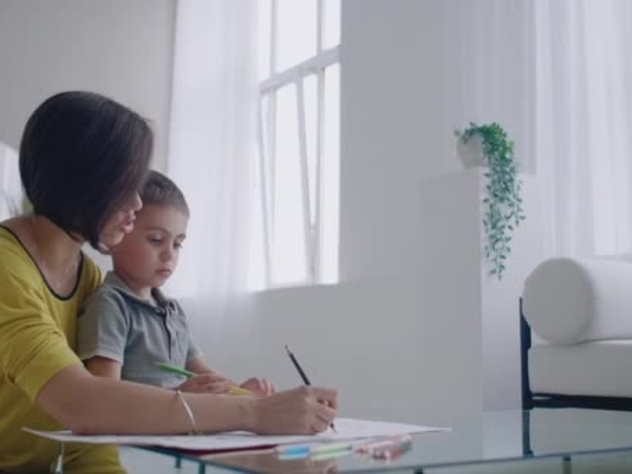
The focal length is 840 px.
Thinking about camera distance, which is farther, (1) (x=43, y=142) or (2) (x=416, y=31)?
(2) (x=416, y=31)

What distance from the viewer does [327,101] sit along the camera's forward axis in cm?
553

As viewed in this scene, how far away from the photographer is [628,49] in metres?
3.52

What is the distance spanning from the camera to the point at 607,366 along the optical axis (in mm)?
2472

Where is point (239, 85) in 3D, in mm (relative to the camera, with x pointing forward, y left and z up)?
(5984, 547, 1079)

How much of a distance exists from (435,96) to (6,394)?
142 inches

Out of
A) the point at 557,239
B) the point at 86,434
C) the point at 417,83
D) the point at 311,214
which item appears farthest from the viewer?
the point at 311,214

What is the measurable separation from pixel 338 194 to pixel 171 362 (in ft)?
12.4

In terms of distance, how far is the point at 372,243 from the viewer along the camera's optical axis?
478cm

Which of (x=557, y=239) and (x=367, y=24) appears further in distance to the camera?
(x=367, y=24)

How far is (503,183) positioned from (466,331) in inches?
24.4

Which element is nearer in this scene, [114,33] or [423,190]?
[423,190]

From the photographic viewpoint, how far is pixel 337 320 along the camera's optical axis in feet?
15.9

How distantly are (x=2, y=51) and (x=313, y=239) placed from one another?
285 cm

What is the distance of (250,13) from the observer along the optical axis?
5994mm

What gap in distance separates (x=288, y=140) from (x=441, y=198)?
93.0 inches

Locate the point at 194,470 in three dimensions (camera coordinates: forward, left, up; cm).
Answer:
(124, 18, -34)

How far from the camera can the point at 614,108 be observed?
3540 mm

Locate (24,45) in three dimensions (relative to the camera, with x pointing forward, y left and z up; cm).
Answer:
(635, 222, 146)

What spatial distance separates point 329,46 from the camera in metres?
5.54

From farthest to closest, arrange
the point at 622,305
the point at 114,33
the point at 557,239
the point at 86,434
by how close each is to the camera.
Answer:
the point at 114,33
the point at 557,239
the point at 622,305
the point at 86,434

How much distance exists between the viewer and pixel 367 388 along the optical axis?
4.55 metres

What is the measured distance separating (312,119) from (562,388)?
3356 mm
